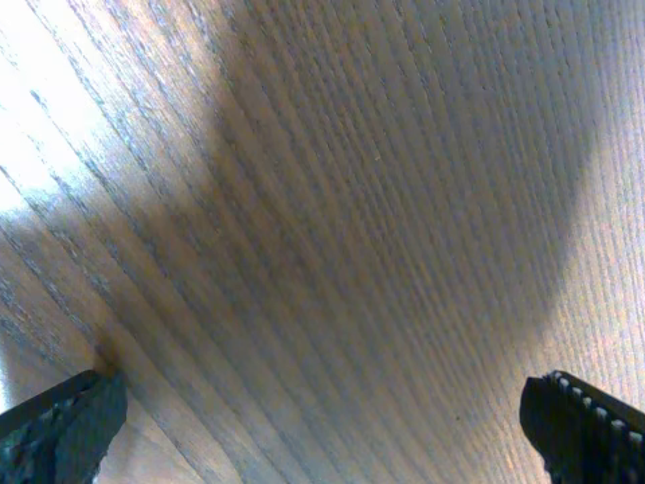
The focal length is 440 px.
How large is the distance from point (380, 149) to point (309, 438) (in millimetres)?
84

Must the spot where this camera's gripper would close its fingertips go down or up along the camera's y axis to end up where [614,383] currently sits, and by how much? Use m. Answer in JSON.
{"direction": "down", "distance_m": 0.026}

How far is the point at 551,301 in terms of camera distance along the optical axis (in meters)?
0.148

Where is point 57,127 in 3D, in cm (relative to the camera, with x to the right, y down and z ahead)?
(-4.9, -2.1, 8.0)

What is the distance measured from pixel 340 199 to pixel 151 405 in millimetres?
67

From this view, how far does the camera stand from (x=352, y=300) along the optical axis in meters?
0.117

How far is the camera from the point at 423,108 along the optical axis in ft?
0.351

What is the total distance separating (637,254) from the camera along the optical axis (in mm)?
159

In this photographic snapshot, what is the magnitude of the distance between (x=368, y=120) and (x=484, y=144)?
0.118 ft

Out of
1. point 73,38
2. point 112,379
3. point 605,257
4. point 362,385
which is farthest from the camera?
point 605,257

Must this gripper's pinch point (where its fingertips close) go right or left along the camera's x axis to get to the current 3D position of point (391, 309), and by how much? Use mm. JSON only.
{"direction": "right", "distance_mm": 20}

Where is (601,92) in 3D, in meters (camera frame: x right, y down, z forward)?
(0.083, -0.044, 0.128)

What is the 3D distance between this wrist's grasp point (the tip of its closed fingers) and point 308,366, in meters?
0.023

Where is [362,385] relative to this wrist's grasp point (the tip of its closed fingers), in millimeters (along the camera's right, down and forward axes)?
(12, 8, 32)

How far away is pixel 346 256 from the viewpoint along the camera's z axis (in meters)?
0.112

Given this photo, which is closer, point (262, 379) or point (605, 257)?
point (262, 379)

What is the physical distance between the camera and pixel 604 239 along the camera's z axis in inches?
5.85

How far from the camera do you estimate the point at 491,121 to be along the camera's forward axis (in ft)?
0.380

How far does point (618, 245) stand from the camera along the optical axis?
0.501 feet

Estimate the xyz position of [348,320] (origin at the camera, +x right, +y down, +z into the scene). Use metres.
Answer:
(0.007, 0.021, 0.118)

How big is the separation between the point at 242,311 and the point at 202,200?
2.9 cm

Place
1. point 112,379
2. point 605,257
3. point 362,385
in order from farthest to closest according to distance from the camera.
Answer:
point 605,257, point 362,385, point 112,379

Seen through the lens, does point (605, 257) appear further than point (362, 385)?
Yes

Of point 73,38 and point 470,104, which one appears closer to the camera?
point 73,38

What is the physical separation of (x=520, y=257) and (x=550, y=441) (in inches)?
2.39

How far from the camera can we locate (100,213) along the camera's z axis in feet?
0.286
